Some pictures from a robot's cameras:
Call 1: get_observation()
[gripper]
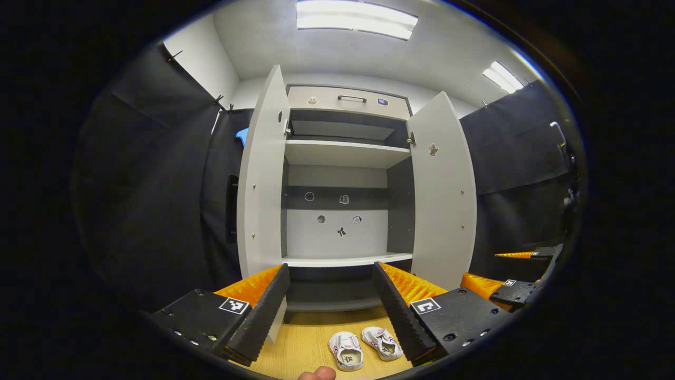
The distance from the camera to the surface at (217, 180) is 80.1 centimeters.
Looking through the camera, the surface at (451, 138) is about 35.0 centimeters away.
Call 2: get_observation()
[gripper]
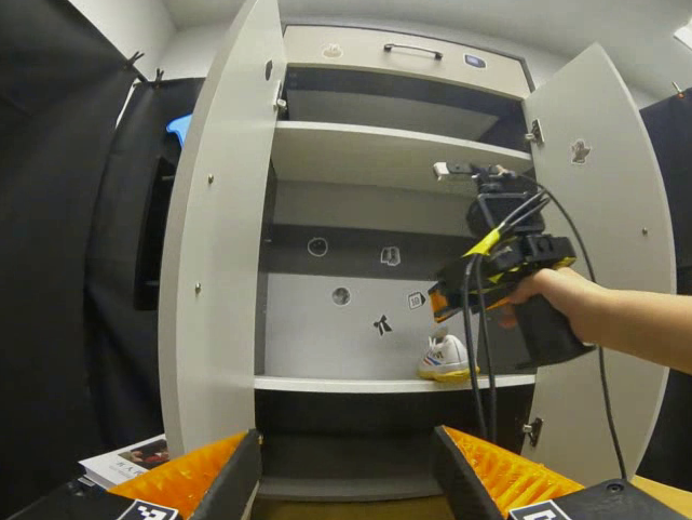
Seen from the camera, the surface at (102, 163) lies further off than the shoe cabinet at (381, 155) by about 17.8 centimeters.
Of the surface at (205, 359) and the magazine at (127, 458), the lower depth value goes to the surface at (205, 359).
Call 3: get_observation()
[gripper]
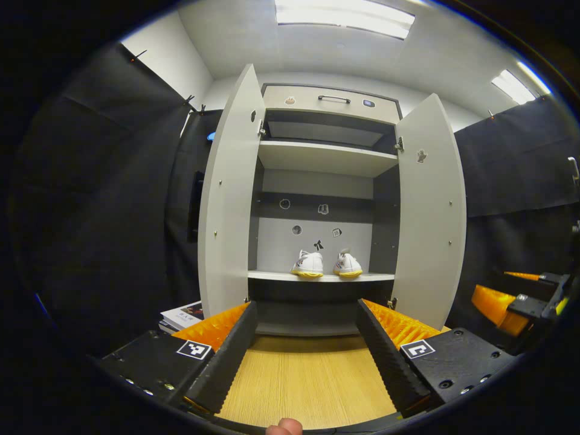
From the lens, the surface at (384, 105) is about 53.9 centimeters away.
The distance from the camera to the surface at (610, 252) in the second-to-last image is 34.4 centimeters.
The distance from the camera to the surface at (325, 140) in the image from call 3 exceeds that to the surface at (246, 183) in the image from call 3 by 29.0 centimeters.
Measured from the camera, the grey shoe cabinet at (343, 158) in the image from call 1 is 67.7 centimeters away.
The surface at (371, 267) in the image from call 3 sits 73.6 centimeters from the camera.
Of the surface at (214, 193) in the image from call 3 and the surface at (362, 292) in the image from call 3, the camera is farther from the surface at (362, 292) in the image from call 3.
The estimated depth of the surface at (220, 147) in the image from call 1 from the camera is 83.5 centimeters.
